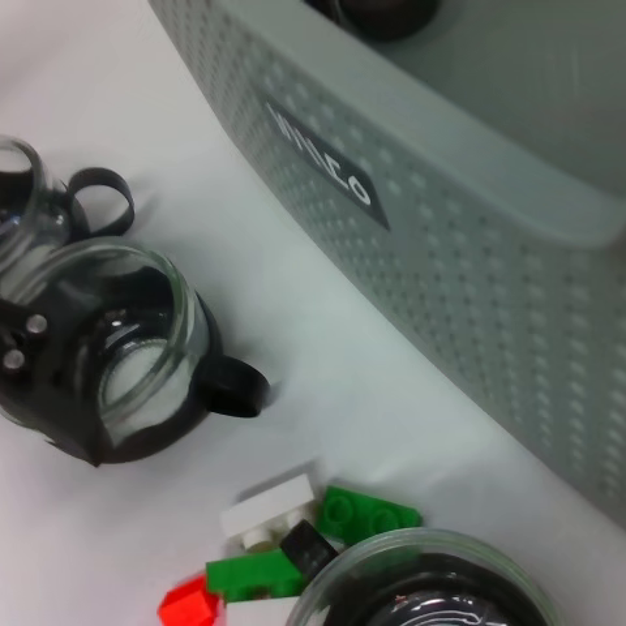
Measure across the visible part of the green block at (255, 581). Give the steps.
Physical size ≈ 1.4 cm
Endpoints: (253, 554), (257, 597)
Apparent size = √((257 - 253)² + (597 - 554)²) = 43 px
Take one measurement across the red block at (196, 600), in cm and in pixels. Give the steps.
Physical size ≈ 1.8 cm
Endpoints: (163, 600), (218, 600)
Apparent size = 218 - 163 = 55 px
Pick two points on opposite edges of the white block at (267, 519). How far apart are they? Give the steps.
Physical size ≈ 3.0 cm
Endpoints: (228, 538), (313, 498)
Apparent size = √((313 - 228)² + (538 - 498)²) = 94 px
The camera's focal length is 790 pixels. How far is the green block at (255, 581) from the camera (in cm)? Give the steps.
Depth = focal length · physical size / apparent size = 790 · 1.4 / 43 = 25.7 cm
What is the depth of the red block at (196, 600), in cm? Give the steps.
Depth = focal length · physical size / apparent size = 790 · 1.8 / 55 = 25.9 cm
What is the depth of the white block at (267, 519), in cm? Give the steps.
Depth = focal length · physical size / apparent size = 790 · 3.0 / 94 = 25.2 cm
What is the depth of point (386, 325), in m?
0.293
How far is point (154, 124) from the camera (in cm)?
37.9
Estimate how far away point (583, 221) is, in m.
0.107
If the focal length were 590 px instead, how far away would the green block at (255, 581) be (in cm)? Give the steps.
Depth = focal length · physical size / apparent size = 590 · 1.4 / 43 = 19.2 cm
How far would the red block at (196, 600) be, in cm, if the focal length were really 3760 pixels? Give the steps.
Depth = focal length · physical size / apparent size = 3760 · 1.8 / 55 = 123.1 cm
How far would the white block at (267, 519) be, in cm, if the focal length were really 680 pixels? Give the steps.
Depth = focal length · physical size / apparent size = 680 · 3.0 / 94 = 21.7 cm
